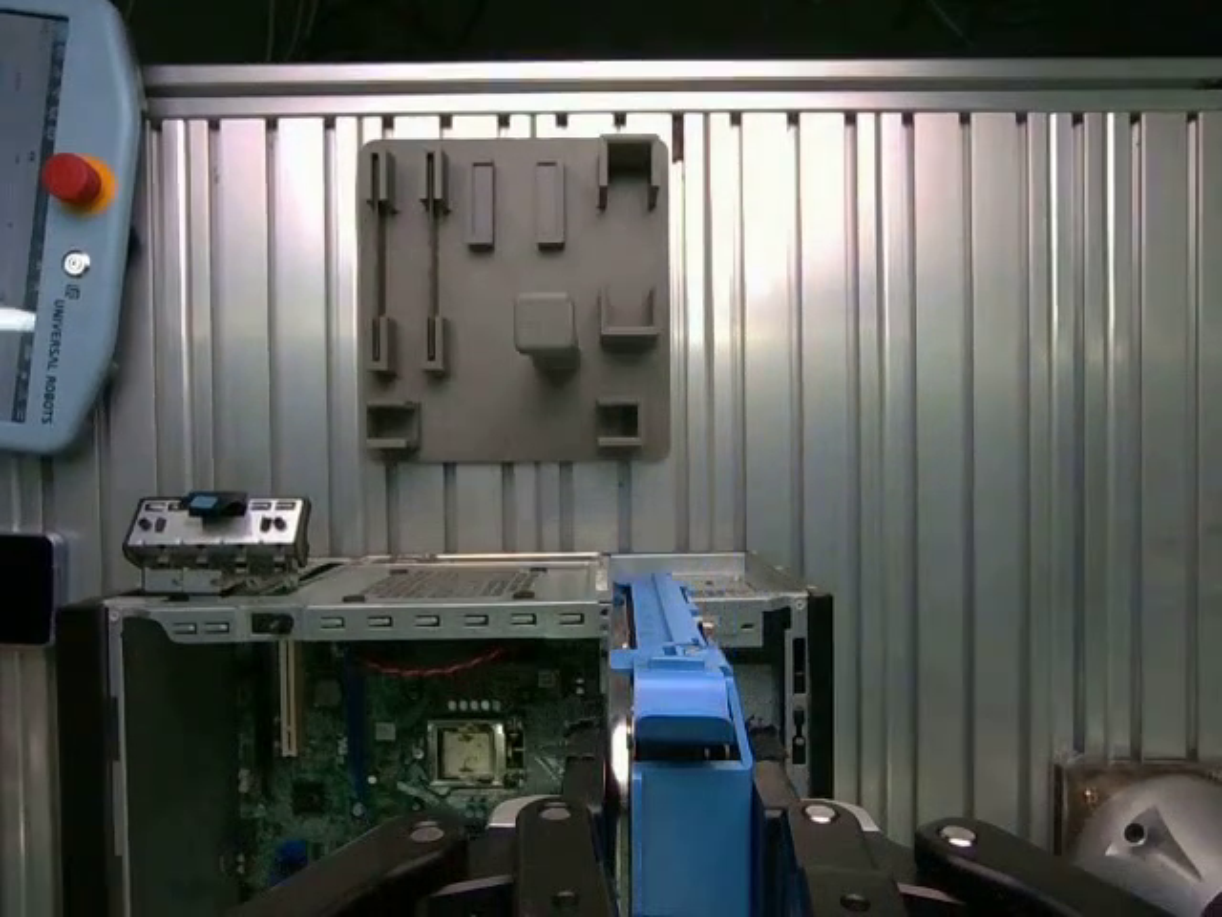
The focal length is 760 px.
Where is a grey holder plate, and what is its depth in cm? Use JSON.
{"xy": [516, 258], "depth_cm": 50.8}
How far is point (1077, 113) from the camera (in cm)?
52.4
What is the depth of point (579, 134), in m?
0.517
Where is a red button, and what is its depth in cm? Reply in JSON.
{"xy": [69, 180], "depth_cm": 45.8}
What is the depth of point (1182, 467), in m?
0.525
